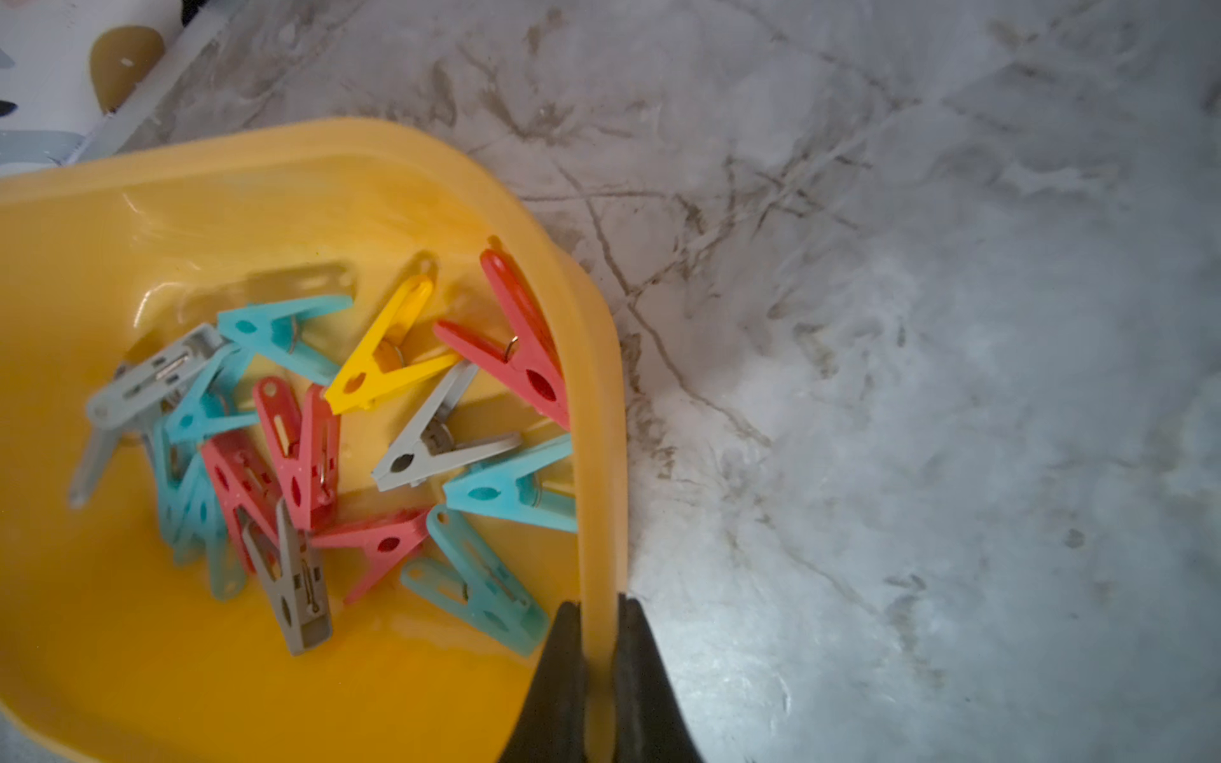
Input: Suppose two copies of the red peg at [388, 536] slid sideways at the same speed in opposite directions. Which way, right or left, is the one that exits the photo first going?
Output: left
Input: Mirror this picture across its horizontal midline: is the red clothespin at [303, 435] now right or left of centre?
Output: left
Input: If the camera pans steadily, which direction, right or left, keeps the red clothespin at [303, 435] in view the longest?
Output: left
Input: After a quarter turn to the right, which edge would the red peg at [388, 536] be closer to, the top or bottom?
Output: top
